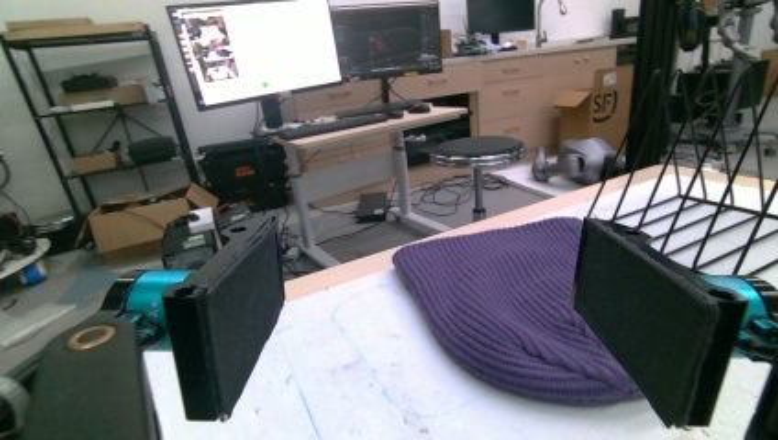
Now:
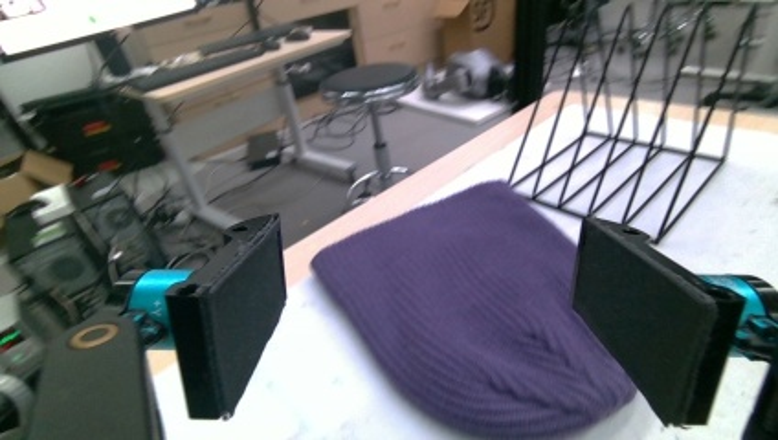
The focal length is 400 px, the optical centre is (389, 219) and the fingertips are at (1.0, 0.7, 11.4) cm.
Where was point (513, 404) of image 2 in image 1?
[540, 364]
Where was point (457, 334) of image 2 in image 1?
[503, 312]
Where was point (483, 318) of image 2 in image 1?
[531, 308]
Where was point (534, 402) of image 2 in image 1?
[560, 366]
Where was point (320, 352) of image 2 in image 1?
[385, 316]
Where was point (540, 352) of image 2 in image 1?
[576, 336]
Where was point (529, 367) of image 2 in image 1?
[563, 344]
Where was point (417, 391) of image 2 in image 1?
[458, 345]
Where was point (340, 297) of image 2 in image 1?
[411, 279]
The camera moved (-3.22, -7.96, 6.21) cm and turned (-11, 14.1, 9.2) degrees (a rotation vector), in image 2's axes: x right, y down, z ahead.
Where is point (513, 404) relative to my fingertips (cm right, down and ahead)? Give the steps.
Same point in image 1: (540, 364)
Lens distortion: small
Without the rotation = (540, 364) rotated by (11, -14.1, -9.2) degrees = (444, 260)
Disparity in y = 260 - 404 = -144 px
Pixels from centre = 260 - 219 = 41 px
Depth = (focal length · move down - pixels from centre · move ahead) / disparity = (400 · (-7.96) - 41 · 6.21) / (-144) = (-3184 - 254.61) / (-144) = -3438.61 / (-144) = 23.9 cm
Right of the camera ≈ 7.5 cm
Down from the camera ≈ 11.2 cm
Offset = (right, down, depth) - fingertips = (7.5, 11.2, 23.9) - (1.0, 0.7, 11.4) = (6.5, 10.5, 12.5) cm
Between the fingers? no
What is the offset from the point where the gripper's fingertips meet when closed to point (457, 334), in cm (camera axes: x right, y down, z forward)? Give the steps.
Same point in image 1: (503, 312)
Lens distortion: small
Without the rotation = (503, 312) rotated by (11, -14.1, -9.2) degrees = (407, 221)
Disparity in y = 221 - 334 = -113 px
Pixels from centre = 221 - 219 = 2 px
Depth = (focal length · move down - pixels from centre · move ahead) / disparity = (400 · (-7.96) - 2 · 6.21) / (-113) = (-3184 - 12.42) / (-113) = -3196.42 / (-113) = 28.3 cm
Right of the camera = (x - centre x) · depth / focal length = (457 - 389) · 28.3 / 400 = 4.8 cm
Down from the camera = (y - centre y) · depth / focal length = (334 - 219) · 28.3 / 400 = 8.1 cm
Offset = (right, down, depth) - fingertips = (4.8, 8.1, 28.3) - (1.0, 0.7, 11.4) = (3.8, 7.4, 16.9) cm
Between the fingers? no
